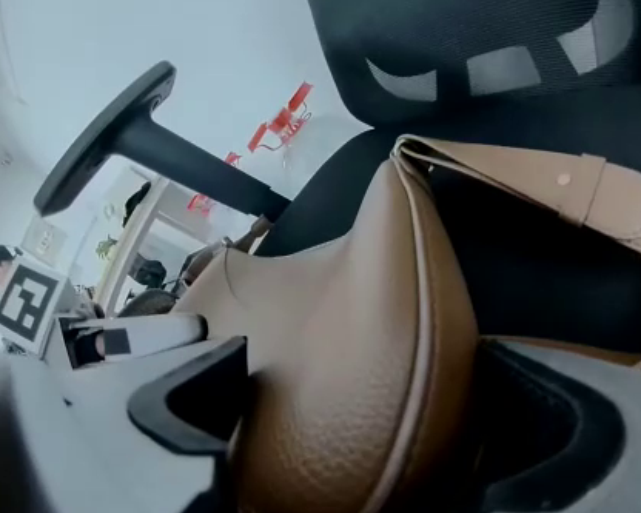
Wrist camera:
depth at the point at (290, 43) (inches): 18
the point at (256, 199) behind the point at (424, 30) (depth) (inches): 6
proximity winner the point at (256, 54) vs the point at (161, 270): point at (256, 54)
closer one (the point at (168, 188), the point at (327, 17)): point at (327, 17)
